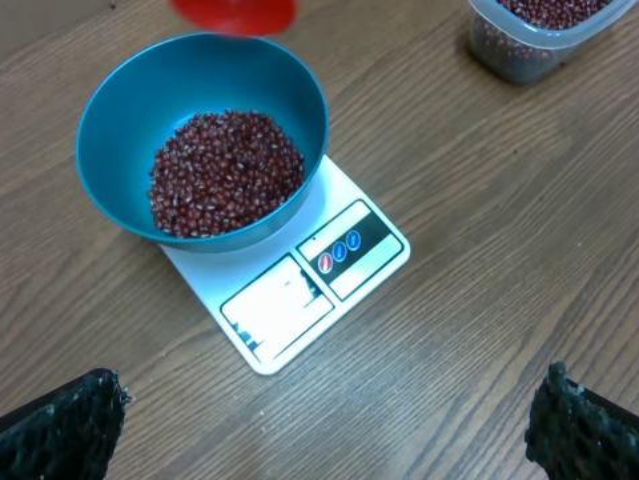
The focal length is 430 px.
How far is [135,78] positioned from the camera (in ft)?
1.05

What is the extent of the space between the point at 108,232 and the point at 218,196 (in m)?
0.12

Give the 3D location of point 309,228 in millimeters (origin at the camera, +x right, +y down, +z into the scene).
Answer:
(-7, -9, 343)

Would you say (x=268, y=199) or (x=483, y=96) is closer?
(x=268, y=199)

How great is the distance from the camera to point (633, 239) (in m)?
0.35

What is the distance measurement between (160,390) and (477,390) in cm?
23.3

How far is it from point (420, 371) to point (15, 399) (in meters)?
0.30

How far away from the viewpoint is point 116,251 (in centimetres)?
36.8

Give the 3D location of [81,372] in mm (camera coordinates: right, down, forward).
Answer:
(-179, 100, 330)

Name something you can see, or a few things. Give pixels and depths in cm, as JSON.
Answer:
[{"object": "scale", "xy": [304, 288], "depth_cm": 32.8}, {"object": "tub", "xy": [545, 32], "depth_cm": 34.7}]

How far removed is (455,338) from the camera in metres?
0.33

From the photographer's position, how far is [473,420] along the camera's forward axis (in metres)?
0.30

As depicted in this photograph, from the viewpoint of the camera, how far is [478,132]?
0.40m

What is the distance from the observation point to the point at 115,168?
12.37 inches

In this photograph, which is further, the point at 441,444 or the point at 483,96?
the point at 483,96

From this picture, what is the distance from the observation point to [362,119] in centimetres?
41.0

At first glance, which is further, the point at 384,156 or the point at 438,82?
the point at 438,82

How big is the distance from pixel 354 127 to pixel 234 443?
28.5 centimetres
